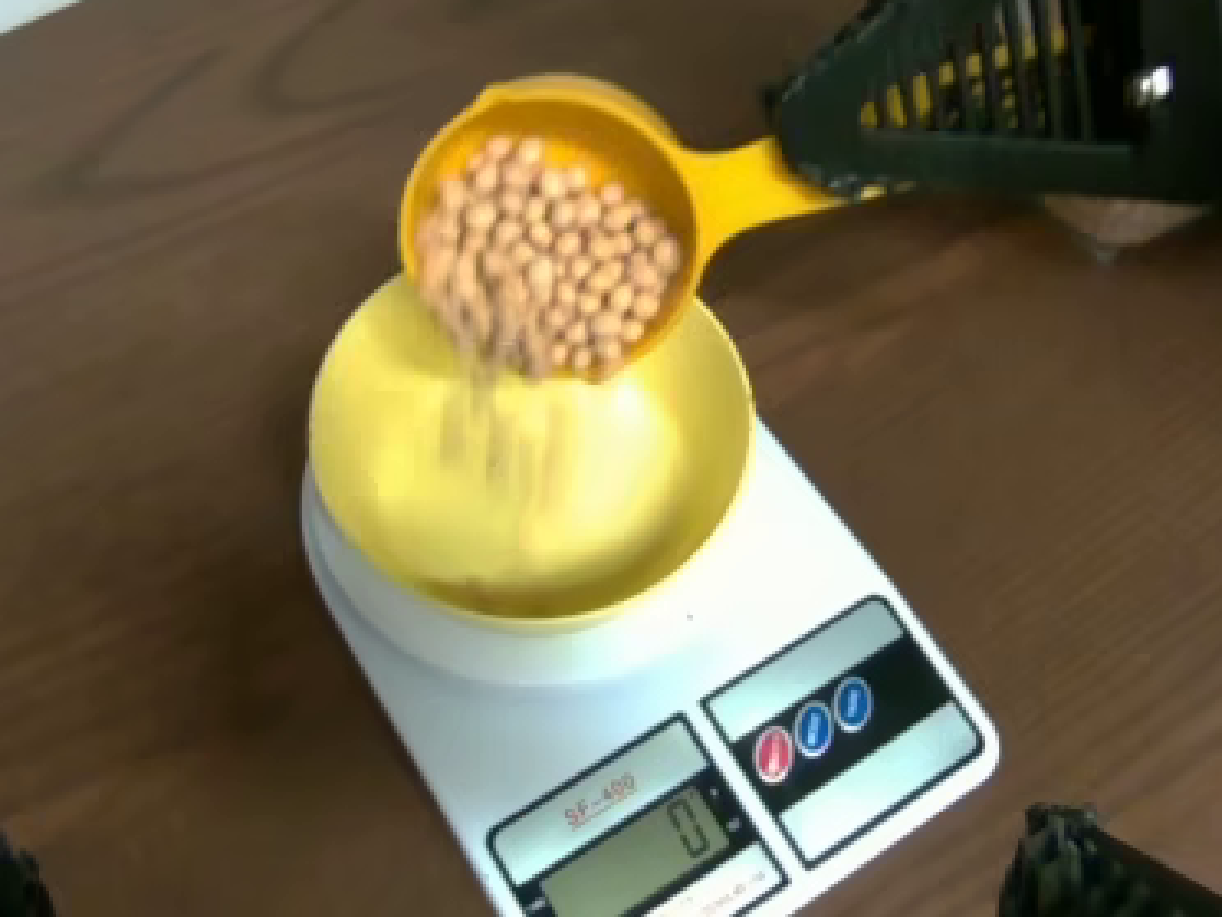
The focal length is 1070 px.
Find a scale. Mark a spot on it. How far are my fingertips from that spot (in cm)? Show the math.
Where the fingertips would meet: pixel (514, 887), depth ≈ 9.5 cm
Scale: pixel (684, 754), depth ≈ 30.8 cm
Forward = object depth − fingertip depth = 30.8 − 9.5 = 21.3 cm
Right of the fingertips ≈ 4.7 cm
Down from the fingertips ≈ 3.7 cm
Straight-line distance = √(forward² + right² + down²) = √(21.3² + 4.7² + 3.7²) = 22.1 cm
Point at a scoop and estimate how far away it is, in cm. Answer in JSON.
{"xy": [734, 192], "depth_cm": 21.3}
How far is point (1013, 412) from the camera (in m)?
0.379
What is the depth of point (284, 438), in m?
0.380
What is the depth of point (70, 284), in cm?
41.3
